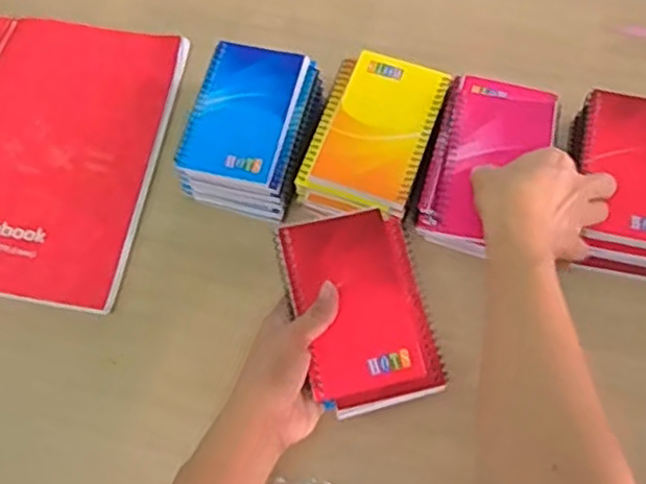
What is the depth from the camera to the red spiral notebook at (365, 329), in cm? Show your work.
Edge pixels: (333, 216), (382, 409)
True size parallel to the image plane ≈ 14.7 cm
Apparent size = √((382 - 333)² + (409 - 216)²) = 199 px
Focal length ≈ 750 px
Distance from the camera = focal length × true size / apparent size = 750 × 14.7 / 199 = 55.4 cm
